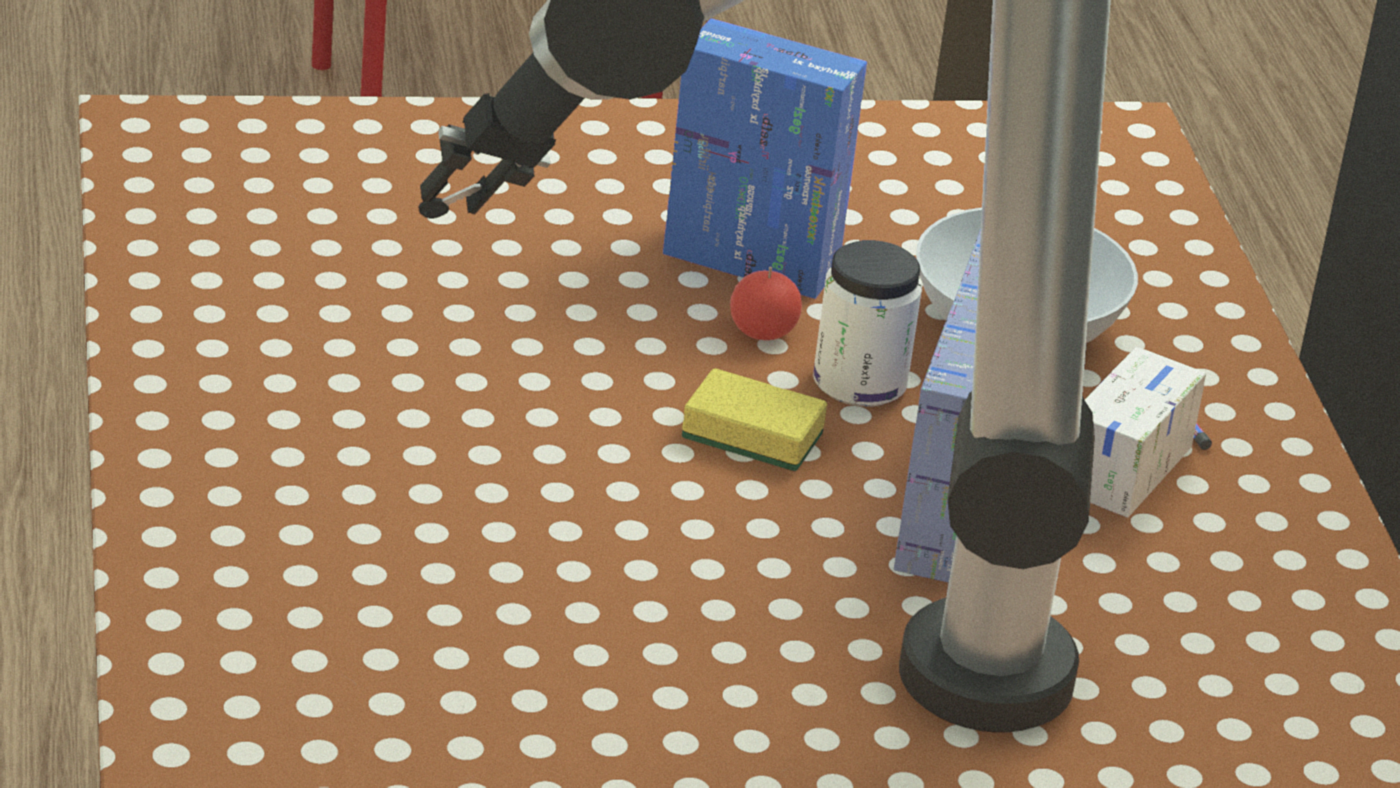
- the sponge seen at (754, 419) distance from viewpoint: 3.05 metres
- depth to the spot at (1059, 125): 2.54 metres
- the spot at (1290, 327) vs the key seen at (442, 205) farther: The spot at (1290, 327)
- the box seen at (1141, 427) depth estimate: 3.02 metres
